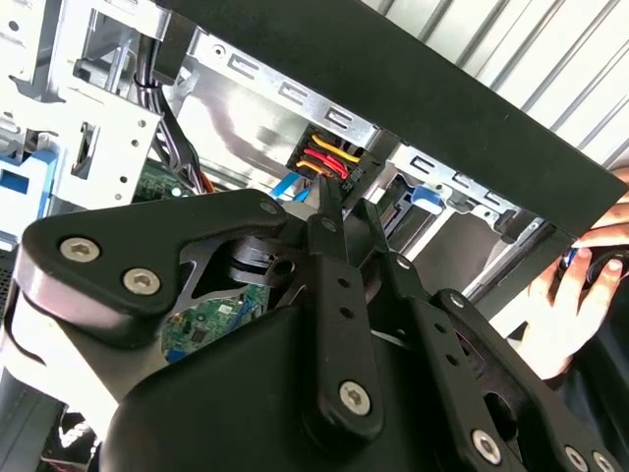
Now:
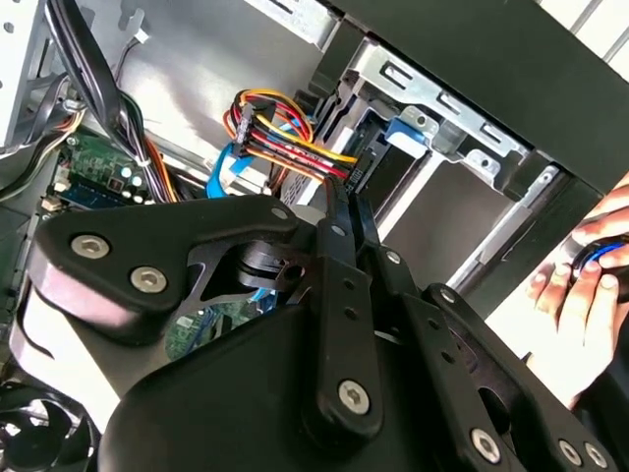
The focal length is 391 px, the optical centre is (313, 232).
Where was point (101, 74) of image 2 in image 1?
[181, 145]
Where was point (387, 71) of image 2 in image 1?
[416, 162]
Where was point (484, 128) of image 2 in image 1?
[487, 195]
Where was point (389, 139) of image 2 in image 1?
[414, 202]
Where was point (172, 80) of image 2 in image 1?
[213, 109]
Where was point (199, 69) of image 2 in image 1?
[236, 99]
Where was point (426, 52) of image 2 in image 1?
[445, 152]
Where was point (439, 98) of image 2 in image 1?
[454, 178]
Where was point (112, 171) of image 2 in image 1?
[163, 190]
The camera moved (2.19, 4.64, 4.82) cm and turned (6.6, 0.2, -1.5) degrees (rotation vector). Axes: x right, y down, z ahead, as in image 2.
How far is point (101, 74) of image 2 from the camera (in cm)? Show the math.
Match in image 1: (181, 145)
Lens distortion: small
With the camera's turn undone = (181, 145) rotated by (-6.6, -0.2, 1.5) degrees = (184, 188)
Parallax in y = 188 − 74 = 114 px
Pixels from centre = 188 − 232 = -44 px
Depth = (focal length × move down − pixels from centre × move ahead) ÷ parallax = (391 × 4.64 − (-44) × 4.82) ÷ 114 = (1814.24 − (-212.08)) ÷ 114 = 2026.32 ÷ 114 = 17.8 cm
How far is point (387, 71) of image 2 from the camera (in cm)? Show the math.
Match in image 1: (416, 162)
Lens distortion: small
With the camera's turn undone = (416, 162) rotated by (-6.6, -0.2, 1.5) degrees = (414, 210)
Parallax in y = 210 − 71 = 139 px
Pixels from centre = 210 − 232 = -22 px
Depth = (focal length × move down − pixels from centre × move ahead) ÷ parallax = (391 × 4.64 − (-22) × 4.82) ÷ 139 = (1814.24 − (-106.04)) ÷ 139 = 1920.28 ÷ 139 = 13.8 cm
